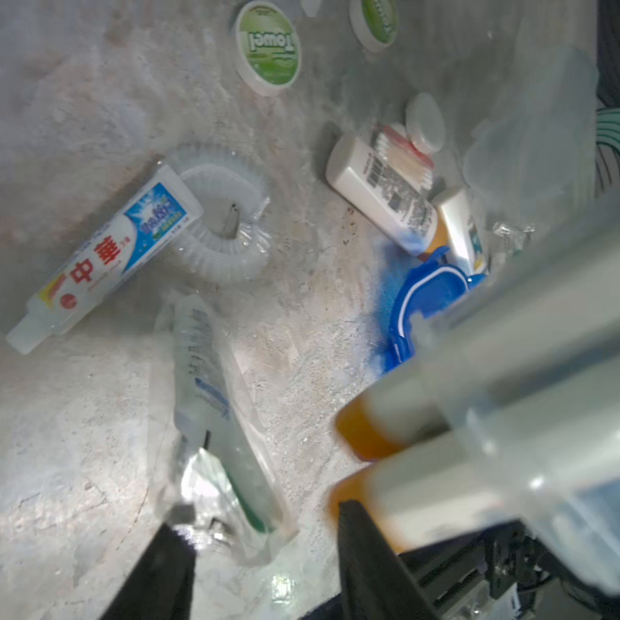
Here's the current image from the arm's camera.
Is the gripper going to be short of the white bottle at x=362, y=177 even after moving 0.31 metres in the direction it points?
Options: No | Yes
No
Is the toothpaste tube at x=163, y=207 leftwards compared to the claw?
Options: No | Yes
Yes
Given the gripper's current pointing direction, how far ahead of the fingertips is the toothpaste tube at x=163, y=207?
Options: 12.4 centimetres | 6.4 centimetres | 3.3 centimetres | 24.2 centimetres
12.4 centimetres
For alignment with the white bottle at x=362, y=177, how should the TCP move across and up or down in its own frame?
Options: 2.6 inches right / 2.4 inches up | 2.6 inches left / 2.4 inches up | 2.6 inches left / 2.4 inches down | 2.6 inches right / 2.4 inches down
2.6 inches right / 2.4 inches up
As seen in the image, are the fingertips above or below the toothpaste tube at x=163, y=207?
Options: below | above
below
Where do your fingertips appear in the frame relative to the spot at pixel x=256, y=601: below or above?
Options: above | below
above
